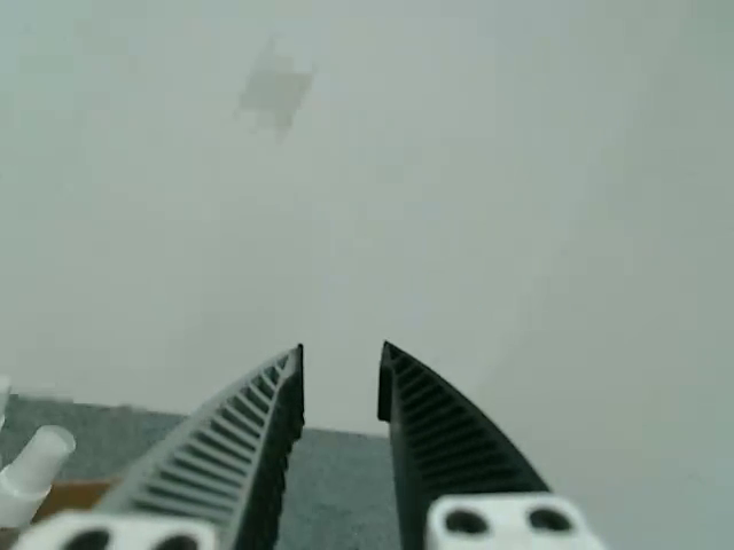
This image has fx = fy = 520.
Find the distance between the spot at (146,209) and the camera. Use m. -> It's 0.469 m away.
Find the distance between the spot at (227,177) and the camera. Use m. -> It's 0.476 m away.
Find the distance between the spot at (459,523) and the camera. Use m. -> It's 0.073 m away.
Find the distance between the spot at (193,205) and the camera. Use m. -> It's 0.478 m away.
Find the distance between the spot at (31,387) and the camera. Use m. -> It's 0.473 m away.
Find the distance between the spot at (294,171) and the camera. Use m. -> It's 0.490 m away.
